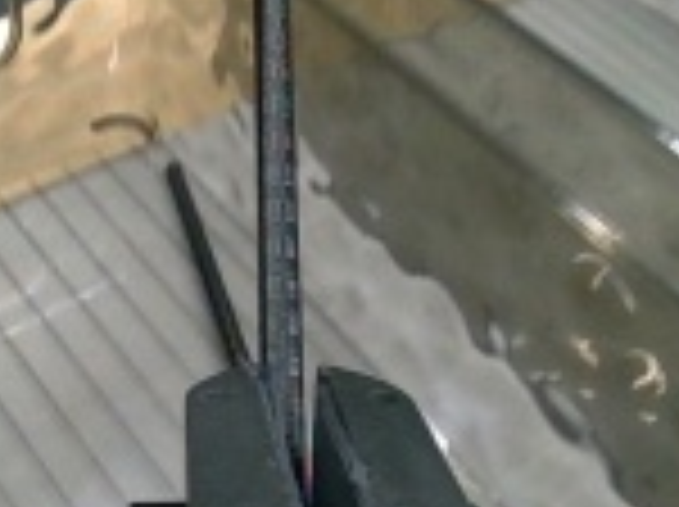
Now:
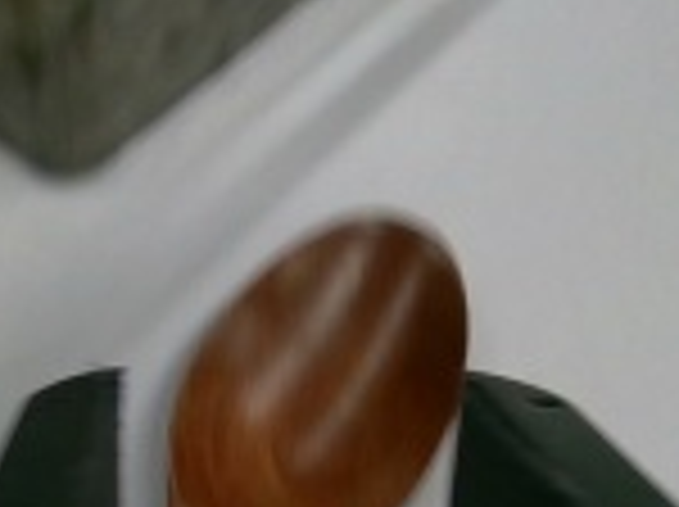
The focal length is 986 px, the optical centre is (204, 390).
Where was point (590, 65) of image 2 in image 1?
out of view
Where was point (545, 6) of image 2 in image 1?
out of view
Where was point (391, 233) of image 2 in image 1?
out of view
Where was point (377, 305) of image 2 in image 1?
out of view
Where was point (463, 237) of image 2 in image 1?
out of view
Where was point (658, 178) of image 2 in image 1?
out of view
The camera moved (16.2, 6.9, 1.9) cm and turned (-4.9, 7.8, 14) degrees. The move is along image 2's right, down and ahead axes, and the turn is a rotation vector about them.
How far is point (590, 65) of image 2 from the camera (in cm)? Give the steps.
Same point in image 1: out of view, so can't triangulate
Estimated depth ≈ 22.3 cm
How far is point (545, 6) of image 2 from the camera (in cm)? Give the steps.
Same point in image 1: out of view, so can't triangulate
Estimated depth ≈ 23.3 cm
